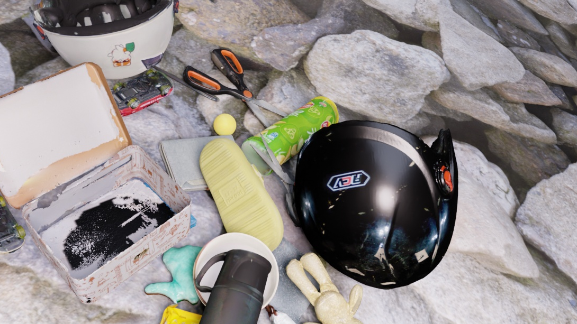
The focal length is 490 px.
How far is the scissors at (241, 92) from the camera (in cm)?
93.4
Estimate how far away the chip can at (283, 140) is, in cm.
87.8
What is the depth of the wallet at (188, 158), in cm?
79.7
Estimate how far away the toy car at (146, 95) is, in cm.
83.1
